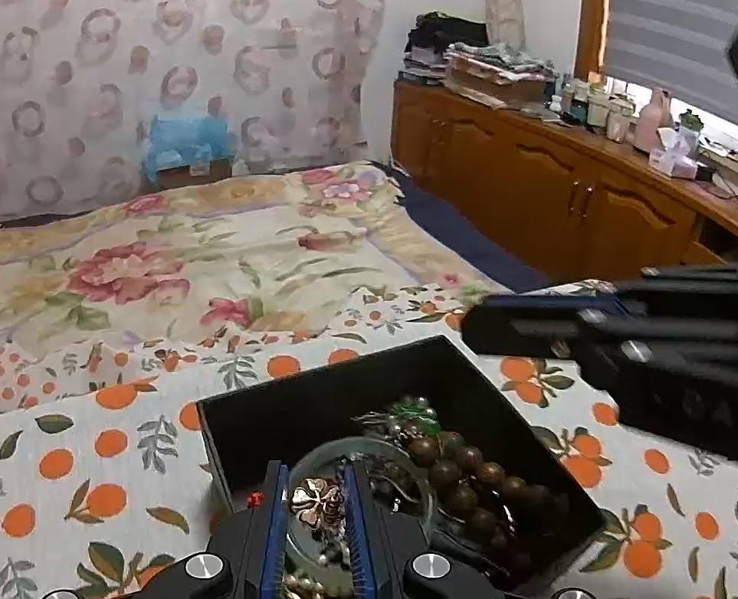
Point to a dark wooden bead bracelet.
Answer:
(478, 477)

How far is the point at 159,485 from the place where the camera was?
20.7 cm

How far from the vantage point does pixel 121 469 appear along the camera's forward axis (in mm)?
211

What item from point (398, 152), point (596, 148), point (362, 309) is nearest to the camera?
point (362, 309)

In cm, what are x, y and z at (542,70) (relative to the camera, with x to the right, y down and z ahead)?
(68.2, -89.2, 158.4)

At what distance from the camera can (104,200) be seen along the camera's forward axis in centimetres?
173.7

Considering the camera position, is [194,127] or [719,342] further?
[194,127]

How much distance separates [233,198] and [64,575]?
1169mm

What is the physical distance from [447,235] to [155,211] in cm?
76.2

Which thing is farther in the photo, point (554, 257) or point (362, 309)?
point (554, 257)

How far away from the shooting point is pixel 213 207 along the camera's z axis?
1.187m

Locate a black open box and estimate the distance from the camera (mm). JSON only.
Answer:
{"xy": [341, 387], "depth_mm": 220}

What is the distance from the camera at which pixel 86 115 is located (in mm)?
1533

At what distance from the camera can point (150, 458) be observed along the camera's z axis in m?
0.220

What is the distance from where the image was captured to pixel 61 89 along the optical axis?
142.2 cm

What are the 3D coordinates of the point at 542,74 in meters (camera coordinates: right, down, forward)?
(0.680, -0.879, 1.594)

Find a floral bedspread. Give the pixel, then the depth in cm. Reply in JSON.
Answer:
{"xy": [194, 266], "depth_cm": 94.2}

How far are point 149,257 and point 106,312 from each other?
0.222 m

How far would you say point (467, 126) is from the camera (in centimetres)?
178.1

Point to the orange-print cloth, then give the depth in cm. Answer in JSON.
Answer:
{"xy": [27, 497], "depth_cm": 18.4}

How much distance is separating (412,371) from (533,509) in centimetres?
9.4

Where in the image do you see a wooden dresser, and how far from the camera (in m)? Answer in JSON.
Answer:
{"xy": [565, 183], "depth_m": 1.429}
